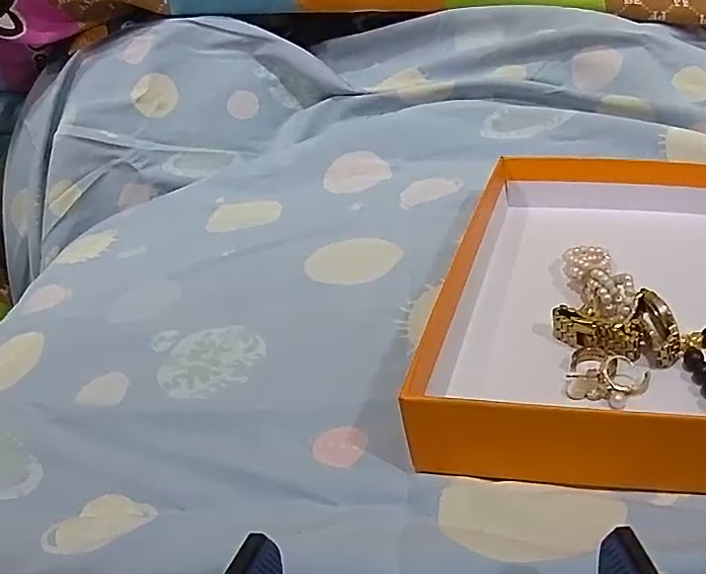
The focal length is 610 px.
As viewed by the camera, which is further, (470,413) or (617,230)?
(617,230)

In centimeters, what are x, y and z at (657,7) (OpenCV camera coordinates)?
(27.4, -27.9, 48.5)

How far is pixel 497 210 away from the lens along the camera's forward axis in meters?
0.310

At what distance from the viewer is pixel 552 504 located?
0.518 ft

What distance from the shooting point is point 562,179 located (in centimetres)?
31.7

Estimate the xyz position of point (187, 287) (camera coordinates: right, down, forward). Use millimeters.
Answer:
(-91, -2, 327)

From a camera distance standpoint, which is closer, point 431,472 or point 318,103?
point 431,472

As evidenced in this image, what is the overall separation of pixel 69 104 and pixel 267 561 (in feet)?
1.862

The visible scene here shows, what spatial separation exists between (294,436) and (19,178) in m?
0.511

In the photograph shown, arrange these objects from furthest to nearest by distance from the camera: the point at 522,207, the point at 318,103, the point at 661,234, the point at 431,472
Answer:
the point at 318,103
the point at 522,207
the point at 661,234
the point at 431,472

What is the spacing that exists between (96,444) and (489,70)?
423mm

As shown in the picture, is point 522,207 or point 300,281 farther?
point 522,207

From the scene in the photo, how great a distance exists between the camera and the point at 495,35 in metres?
0.499

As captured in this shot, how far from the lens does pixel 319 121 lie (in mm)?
529

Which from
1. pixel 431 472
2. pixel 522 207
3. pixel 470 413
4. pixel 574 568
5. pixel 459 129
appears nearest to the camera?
pixel 574 568

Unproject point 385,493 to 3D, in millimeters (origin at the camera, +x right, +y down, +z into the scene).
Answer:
(9, 63, 178)

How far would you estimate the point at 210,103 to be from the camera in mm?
551

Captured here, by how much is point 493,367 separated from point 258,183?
0.270 metres

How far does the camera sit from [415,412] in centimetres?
16.8

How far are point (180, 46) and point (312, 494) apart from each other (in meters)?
0.504

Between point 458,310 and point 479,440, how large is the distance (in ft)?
0.245

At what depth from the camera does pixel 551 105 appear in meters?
0.433

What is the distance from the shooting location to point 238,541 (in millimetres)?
173
